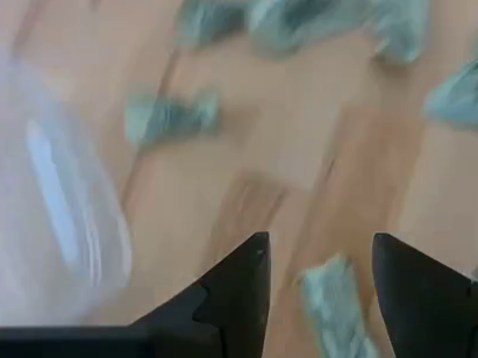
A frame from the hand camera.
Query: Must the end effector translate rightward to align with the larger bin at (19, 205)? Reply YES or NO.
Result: NO
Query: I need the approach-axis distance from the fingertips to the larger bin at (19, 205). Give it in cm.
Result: 10.4 centimetres
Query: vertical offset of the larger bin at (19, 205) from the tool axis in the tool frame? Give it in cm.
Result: 3.1 centimetres down
